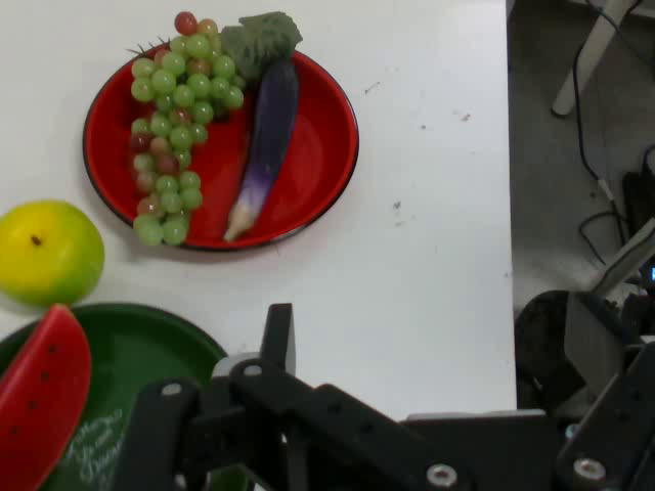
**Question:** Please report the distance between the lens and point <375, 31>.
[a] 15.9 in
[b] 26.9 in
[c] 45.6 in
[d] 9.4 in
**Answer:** b

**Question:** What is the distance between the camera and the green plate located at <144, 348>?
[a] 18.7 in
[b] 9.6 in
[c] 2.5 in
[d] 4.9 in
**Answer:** a

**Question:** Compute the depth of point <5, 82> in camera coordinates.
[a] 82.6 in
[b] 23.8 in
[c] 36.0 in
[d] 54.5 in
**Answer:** b

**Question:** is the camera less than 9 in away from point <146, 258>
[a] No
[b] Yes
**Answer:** a

